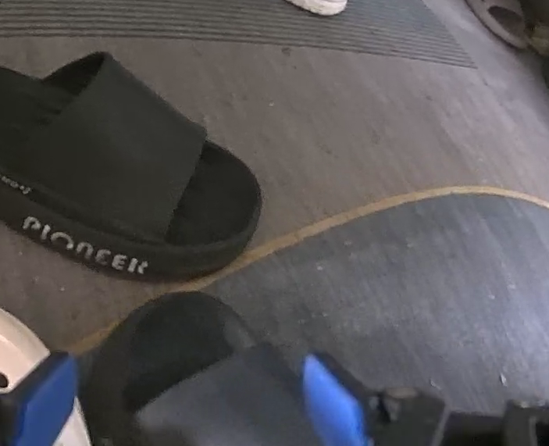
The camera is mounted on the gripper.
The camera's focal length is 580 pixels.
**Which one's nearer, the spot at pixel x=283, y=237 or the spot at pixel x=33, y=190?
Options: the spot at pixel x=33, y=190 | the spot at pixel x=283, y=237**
the spot at pixel x=33, y=190

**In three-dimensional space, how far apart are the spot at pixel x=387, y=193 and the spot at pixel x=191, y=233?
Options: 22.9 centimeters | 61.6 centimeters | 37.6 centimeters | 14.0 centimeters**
22.9 centimeters

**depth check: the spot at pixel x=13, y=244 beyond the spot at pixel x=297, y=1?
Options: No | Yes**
No

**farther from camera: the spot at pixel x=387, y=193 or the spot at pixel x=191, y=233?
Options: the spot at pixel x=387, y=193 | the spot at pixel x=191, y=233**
the spot at pixel x=387, y=193

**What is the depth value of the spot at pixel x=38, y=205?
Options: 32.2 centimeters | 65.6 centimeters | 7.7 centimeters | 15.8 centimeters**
32.2 centimeters

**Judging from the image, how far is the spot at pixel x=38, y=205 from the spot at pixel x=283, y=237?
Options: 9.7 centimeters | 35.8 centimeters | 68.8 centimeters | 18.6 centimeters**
18.6 centimeters

